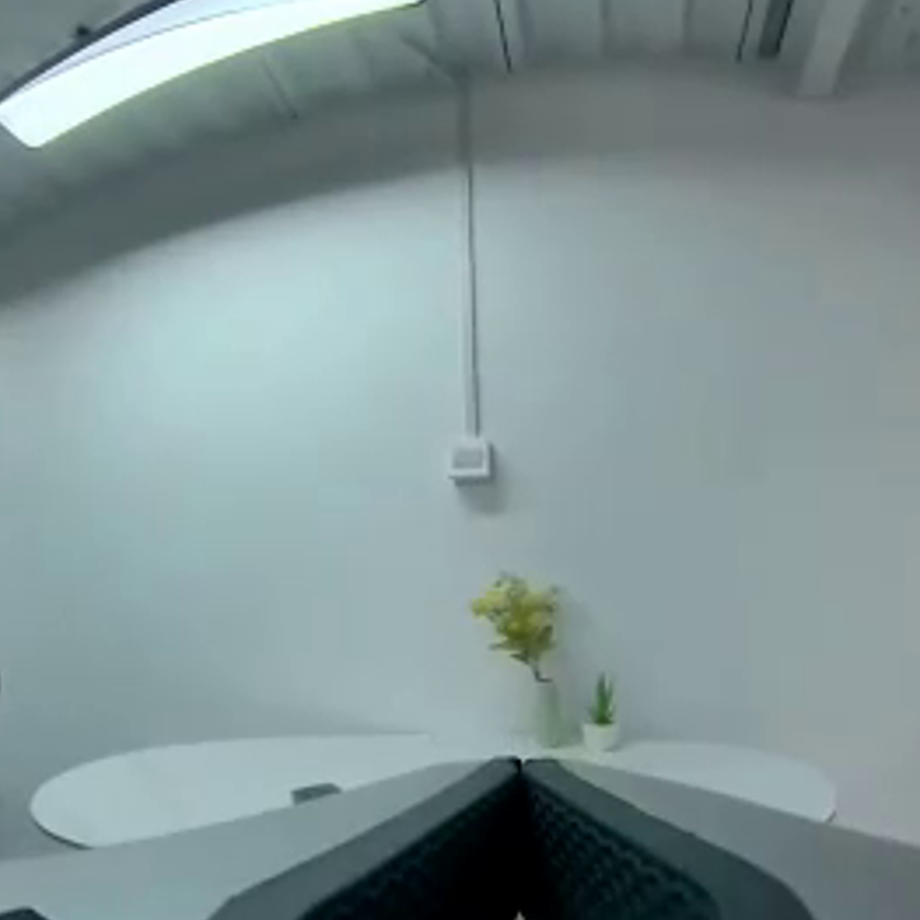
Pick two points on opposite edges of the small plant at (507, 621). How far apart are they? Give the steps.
True size ≈ 15.8 cm
Endpoints: (475, 610), (554, 637)
Apparent size = sqrt((554 - 475)^2 + (637 - 610)^2) = 83 px
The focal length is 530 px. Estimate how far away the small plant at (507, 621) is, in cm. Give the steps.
Distance = focal length * true size / apparent size = 530 * 15.8 / 83 = 100.9 cm
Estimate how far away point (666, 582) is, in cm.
106.3
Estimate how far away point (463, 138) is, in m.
1.37
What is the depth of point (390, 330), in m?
1.26
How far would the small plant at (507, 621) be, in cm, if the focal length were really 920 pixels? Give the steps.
Distance = focal length * true size / apparent size = 920 * 15.8 / 83 = 175.1 cm
